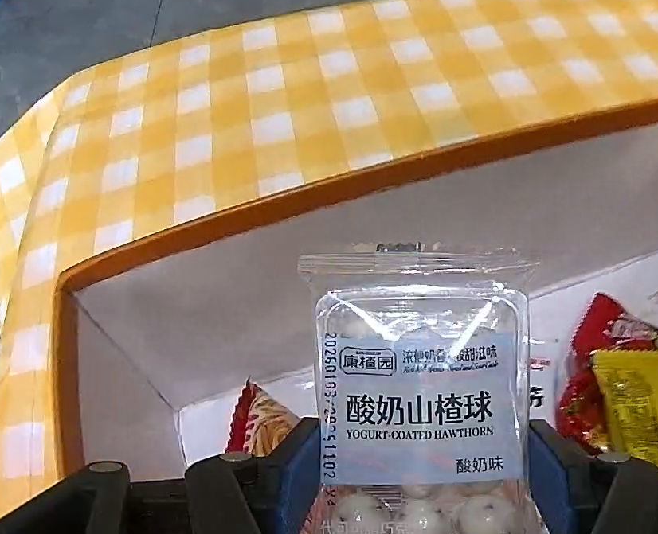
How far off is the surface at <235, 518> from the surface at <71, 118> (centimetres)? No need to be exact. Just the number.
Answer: 45
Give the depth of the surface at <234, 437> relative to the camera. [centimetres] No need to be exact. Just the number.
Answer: 24
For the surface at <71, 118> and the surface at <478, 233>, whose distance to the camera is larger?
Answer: surface at <71, 118>
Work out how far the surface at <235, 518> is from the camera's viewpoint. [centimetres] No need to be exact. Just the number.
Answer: 8
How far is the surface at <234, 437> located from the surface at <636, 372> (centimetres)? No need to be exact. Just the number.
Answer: 16
